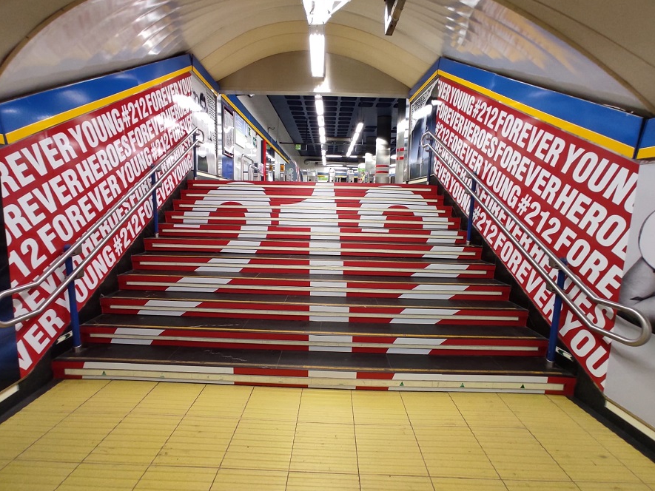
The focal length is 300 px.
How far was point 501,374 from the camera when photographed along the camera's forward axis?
2434mm

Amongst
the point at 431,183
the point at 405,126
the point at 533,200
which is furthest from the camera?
the point at 405,126

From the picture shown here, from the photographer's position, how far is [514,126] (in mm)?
3379

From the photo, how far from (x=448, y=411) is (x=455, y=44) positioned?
4590mm

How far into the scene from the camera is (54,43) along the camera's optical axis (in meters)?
2.30

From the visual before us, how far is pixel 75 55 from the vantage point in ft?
8.53

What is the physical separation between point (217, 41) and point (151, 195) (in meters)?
3.15

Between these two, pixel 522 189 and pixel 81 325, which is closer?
pixel 81 325

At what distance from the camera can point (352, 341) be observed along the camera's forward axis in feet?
8.78

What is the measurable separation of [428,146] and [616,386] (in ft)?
14.0

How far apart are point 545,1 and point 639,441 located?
3072mm

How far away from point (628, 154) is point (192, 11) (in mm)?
4870

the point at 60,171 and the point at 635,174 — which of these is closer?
the point at 635,174

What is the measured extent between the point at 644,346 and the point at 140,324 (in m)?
3.85

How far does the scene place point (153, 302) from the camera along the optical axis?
9.69ft

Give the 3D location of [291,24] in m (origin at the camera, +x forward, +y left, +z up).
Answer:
(5.48, 0.67, 4.11)

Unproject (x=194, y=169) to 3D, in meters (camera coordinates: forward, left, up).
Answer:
(5.50, 2.48, 1.42)

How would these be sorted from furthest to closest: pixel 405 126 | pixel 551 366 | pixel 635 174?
pixel 405 126
pixel 551 366
pixel 635 174

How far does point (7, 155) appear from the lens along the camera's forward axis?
6.98ft

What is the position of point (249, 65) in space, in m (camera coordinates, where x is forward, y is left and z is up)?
(6.58, 1.75, 4.02)

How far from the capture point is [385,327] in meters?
2.81

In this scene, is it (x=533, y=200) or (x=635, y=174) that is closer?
(x=635, y=174)

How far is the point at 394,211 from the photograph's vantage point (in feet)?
14.8
